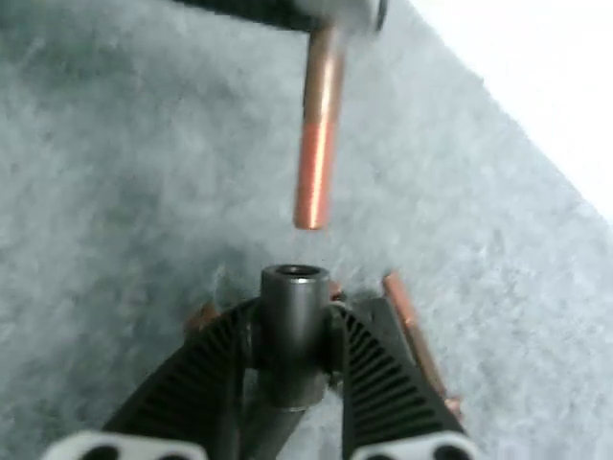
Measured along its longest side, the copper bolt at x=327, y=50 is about 5.1 centimeters.
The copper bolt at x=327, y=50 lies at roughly 10.7 centimeters from the camera.
